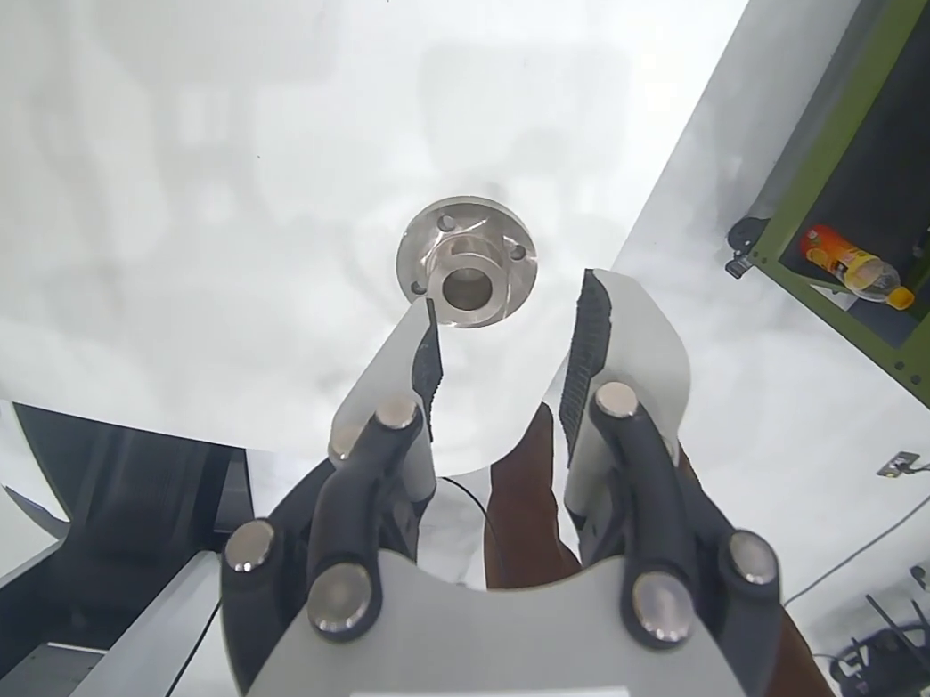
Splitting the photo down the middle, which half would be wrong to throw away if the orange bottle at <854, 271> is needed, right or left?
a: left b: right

b

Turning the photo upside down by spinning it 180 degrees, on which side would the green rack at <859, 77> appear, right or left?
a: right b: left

b

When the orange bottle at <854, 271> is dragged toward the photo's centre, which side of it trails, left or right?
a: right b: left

a

